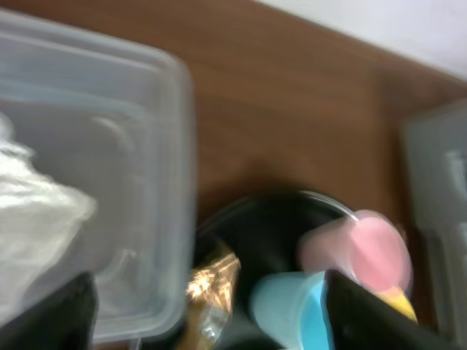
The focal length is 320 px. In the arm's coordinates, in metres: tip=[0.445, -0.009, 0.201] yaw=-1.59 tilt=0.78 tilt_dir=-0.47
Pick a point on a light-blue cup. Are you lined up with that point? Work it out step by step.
Light-blue cup: pixel (287, 310)
Where the gripper would land, going straight down: (118, 262)
Gap right in the image ≈ 0.131 m
Gap up in the image ≈ -0.036 m
Image right, in the arm's axes = (cos(yaw), sin(yaw)) = (cos(-1.59), sin(-1.59)) = (-0.019, -1.000)
Image up, in the arm's axes = (-sin(yaw), cos(yaw)) = (1.000, -0.019)
Move = gap right × image right + gap up × image up = 0.131 × (-0.019, -1.000) + (-0.036) × (1.000, -0.019) = (-0.038, -0.130) m
Goal = tip + move = (0.445, -0.009) + (-0.038, -0.130) = (0.407, -0.139) m
Distance to move = √((-0.038)² + (-0.130)²) = 0.135 m
Lined up (within 0.02 m)? 0.135 ≥ 0.02, so no
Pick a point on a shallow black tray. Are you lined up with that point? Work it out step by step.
Shallow black tray: pixel (262, 224)
Where the gripper would land, going straight down: (118, 262)
Gap right in the image ≈ 0.152 m
Gap up in the image ≈ 0.041 m
Image right, in the arm's axes = (cos(yaw), sin(yaw)) = (cos(-1.59), sin(-1.59)) = (-0.019, -1.000)
Image up, in the arm's axes = (-sin(yaw), cos(yaw)) = (1.000, -0.019)
Move = gap right × image right + gap up × image up = 0.152 × (-0.019, -1.000) + 0.041 × (1.000, -0.019) = (0.038, -0.153) m
Goal = tip + move = (0.445, -0.009) + (0.038, -0.153) = (0.483, -0.162) m
Distance to move = √(0.038² + (-0.153)²) = 0.158 m
Lined up (within 0.02 m)? 0.158 ≥ 0.02, so no
